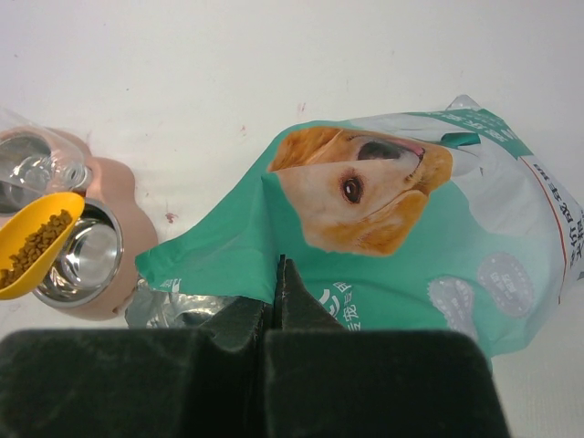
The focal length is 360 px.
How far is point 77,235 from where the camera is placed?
46.6 centimetres

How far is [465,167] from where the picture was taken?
0.821 feet

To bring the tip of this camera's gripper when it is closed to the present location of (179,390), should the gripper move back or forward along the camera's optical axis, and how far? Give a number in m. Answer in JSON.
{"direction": "back", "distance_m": 0.116}

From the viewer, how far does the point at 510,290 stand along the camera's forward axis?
9.78 inches

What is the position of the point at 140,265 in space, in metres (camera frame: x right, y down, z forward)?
(-0.067, 0.019, 0.155)

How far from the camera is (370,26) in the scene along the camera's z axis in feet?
1.582

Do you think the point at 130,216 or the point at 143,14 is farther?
the point at 143,14

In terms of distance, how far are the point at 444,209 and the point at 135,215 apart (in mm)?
374

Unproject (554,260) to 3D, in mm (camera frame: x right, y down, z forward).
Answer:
(190, 29, 258)

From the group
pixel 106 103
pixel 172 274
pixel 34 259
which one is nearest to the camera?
pixel 172 274

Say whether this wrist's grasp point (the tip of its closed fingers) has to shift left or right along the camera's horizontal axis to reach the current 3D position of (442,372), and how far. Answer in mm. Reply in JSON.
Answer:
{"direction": "right", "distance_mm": 19}

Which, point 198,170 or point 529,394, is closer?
point 529,394

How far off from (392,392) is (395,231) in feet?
0.602

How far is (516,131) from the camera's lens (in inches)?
16.46

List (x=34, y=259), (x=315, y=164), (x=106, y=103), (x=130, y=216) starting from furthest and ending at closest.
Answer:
(x=106, y=103) → (x=130, y=216) → (x=34, y=259) → (x=315, y=164)

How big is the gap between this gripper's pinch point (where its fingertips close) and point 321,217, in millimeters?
49

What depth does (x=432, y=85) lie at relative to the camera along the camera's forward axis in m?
0.449

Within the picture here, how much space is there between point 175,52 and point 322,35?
218 millimetres

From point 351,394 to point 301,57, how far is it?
518 millimetres

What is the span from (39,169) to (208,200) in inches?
9.91

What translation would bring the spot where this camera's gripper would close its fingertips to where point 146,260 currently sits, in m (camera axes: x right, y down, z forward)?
(-0.058, -0.002, 0.006)

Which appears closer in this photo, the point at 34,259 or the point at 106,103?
the point at 34,259

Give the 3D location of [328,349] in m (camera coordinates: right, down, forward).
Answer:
(0.003, 0.012, 0.033)

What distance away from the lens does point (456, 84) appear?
443 millimetres

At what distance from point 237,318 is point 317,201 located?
109 millimetres

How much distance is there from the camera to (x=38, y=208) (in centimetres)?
34.5

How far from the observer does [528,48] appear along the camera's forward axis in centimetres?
43.7
